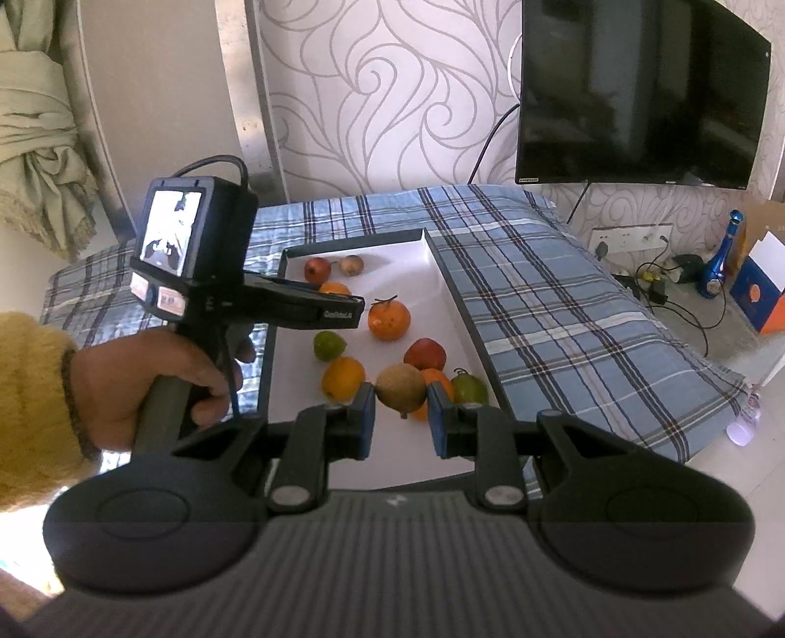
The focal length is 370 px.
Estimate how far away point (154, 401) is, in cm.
16.5
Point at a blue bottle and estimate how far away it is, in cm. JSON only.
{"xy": [710, 284], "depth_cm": 85.8}
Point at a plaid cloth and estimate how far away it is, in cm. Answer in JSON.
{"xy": [568, 339], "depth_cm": 33.0}
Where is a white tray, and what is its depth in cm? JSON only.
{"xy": [405, 269], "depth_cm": 43.2}
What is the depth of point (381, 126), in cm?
64.4
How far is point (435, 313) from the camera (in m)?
0.373
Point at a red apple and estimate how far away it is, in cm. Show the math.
Location: (423, 353)
Endpoints: (409, 347), (445, 363)
Apparent size = sqrt((445 - 409)**2 + (363 - 347)**2) = 39 px
Real size ~ 3.2 cm
Distance = focal length * real size / apparent size = 370 * 3.2 / 39 = 30.4 cm
